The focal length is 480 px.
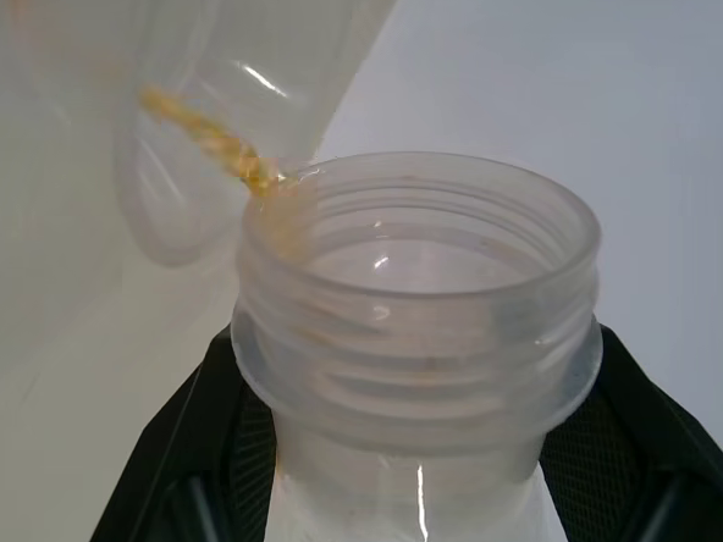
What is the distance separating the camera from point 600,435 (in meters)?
0.07

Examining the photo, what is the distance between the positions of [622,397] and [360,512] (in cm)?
4.5

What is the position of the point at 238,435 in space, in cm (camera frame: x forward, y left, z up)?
(6.2, 1.6, -2.1)

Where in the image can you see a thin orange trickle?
[209, 137]

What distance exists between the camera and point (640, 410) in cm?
6.6

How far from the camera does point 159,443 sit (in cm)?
6.2

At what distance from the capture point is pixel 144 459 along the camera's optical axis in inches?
2.41

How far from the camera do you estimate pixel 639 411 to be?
0.217 ft

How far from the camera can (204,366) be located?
0.07m

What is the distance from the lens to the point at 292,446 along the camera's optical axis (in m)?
0.07

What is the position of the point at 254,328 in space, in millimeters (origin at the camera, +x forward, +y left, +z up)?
(72, 16, -9)

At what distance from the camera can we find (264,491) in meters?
0.07
